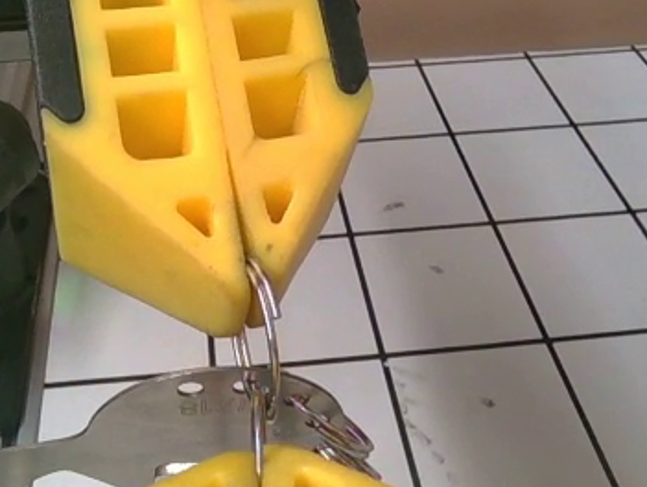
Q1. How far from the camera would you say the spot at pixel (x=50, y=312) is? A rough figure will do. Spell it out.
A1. Four hundred forty-three millimetres.

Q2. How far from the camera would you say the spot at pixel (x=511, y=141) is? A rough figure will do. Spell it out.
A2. Five hundred eighty-five millimetres.

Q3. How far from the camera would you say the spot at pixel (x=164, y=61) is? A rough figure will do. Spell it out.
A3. One hundred eleven millimetres.

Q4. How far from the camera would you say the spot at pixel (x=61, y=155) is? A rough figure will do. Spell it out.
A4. Ninety-nine millimetres.

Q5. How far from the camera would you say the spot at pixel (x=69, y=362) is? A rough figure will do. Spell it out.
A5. Four hundred nineteen millimetres.

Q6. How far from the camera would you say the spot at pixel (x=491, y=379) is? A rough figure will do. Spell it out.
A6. Four hundred thirty-one millimetres.

